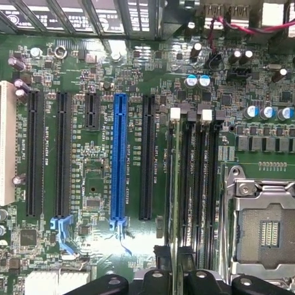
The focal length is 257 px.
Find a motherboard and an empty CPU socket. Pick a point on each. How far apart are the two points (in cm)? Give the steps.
Motherboard: pixel (94, 195), depth: about 19.5 cm
Empty CPU socket: pixel (271, 227), depth: about 19.8 cm
Gap in the image plane: about 13.9 cm
Depth gap = 19.8 - 19.5 = 0.3 cm
Total distance = sqrt(gap in the image plane^2 + depth gap^2) = sqrt(13.9^2 + 0.3^2) = 13.9 cm
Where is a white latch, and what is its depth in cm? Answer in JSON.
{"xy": [174, 113], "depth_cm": 17.6}
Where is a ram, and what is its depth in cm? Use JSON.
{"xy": [176, 188], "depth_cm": 19.5}
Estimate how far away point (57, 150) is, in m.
0.192
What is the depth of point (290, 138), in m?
0.197
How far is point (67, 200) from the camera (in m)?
0.192
